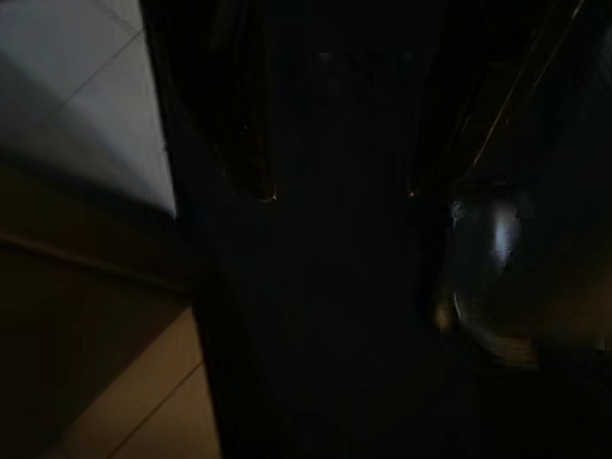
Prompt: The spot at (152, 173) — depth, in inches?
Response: 29.8 in

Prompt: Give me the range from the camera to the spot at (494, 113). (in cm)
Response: 7.2 cm

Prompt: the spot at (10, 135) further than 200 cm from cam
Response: No

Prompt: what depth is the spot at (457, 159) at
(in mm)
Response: 84 mm

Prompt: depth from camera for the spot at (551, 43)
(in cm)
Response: 6.3 cm

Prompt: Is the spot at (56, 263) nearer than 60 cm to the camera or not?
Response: Yes

